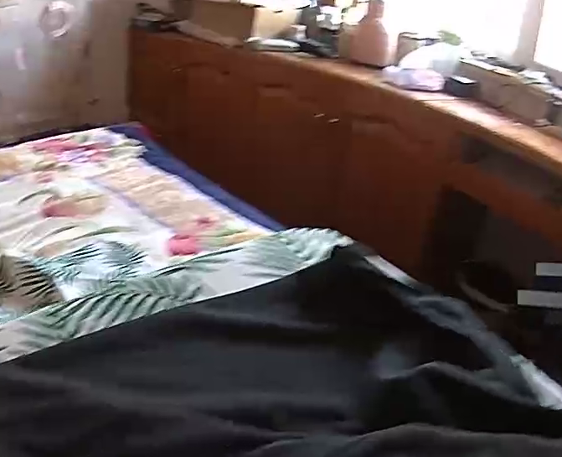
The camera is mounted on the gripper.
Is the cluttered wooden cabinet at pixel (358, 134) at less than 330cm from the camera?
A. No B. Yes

B

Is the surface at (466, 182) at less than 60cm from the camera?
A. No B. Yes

A

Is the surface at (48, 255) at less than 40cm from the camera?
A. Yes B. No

B

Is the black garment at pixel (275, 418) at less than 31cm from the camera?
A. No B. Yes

B

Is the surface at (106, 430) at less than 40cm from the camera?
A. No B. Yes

B

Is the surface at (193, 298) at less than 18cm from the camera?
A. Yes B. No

B

